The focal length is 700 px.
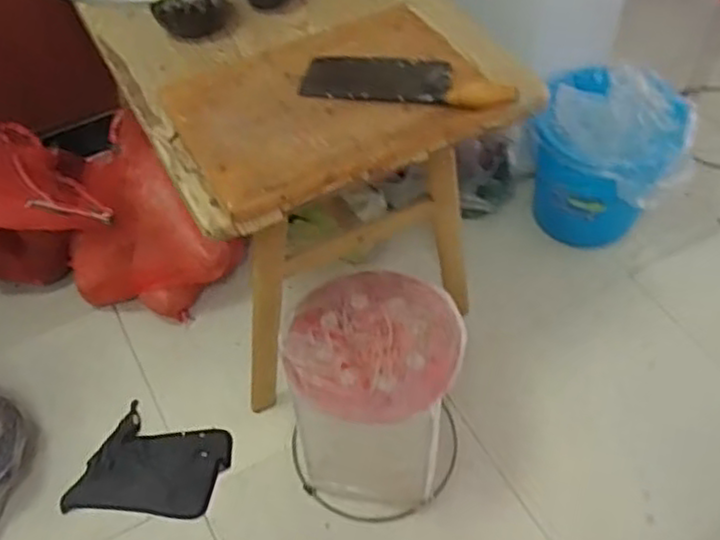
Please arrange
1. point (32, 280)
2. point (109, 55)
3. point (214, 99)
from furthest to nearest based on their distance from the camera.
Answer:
1. point (32, 280)
2. point (109, 55)
3. point (214, 99)

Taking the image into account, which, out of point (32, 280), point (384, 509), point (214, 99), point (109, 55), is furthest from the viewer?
point (32, 280)

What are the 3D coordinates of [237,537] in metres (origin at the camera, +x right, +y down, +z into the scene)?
(-0.254, 0.556, 1.408)

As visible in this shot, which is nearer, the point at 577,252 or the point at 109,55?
the point at 109,55

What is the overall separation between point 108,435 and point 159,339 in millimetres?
260

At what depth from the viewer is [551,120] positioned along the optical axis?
1.735m

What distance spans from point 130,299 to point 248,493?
0.576 m

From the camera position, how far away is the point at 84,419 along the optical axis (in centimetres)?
155.8

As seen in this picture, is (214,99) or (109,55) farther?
(109,55)

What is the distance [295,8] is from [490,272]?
2.569 feet

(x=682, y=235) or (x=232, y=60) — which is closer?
(x=232, y=60)

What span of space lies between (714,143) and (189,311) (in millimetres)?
1529

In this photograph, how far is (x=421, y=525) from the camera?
4.650ft

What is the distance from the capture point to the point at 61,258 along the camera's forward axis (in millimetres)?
1750

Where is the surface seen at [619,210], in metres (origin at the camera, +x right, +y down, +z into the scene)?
(0.617, -0.136, 1.697)

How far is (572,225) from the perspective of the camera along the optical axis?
1774 mm

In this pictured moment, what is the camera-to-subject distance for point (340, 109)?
3.584 ft

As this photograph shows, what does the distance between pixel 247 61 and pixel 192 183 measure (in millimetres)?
280

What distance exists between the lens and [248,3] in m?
1.318

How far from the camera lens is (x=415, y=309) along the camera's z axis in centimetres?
123.8

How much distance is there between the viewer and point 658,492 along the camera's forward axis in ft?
4.587

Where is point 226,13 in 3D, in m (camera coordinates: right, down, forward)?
(-0.238, -0.451, 1.294)

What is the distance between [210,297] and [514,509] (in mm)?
872
